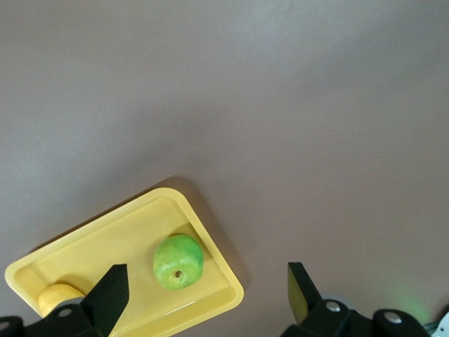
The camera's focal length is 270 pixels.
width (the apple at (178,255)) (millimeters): 74
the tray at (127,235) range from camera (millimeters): 452
